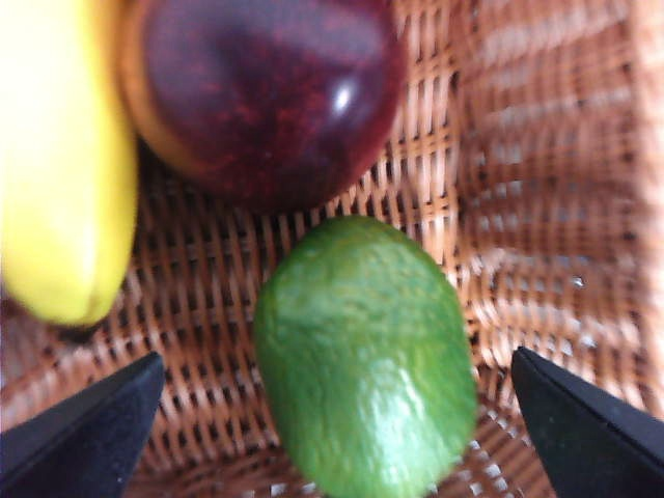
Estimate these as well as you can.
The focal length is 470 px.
Prompt: If the wicker basket at x=550, y=187 were pushed to the dark maroon fruit at x=271, y=93, would it move closer to the viewer or farther from the viewer?
Response: closer

Prompt: Of the yellow banana at x=62, y=156 and the avocado at x=363, y=354, which one is farther from the gripper's fingertips?
Response: the yellow banana

Prompt: If the robot picked up the yellow banana at x=62, y=156, which horizontal direction would it need to carry it to reach the dark maroon fruit at x=271, y=93?
Response: right

Prompt: relative to the wicker basket at x=550, y=187, is the dark maroon fruit at x=271, y=93 left or right in the picture?
Response: left

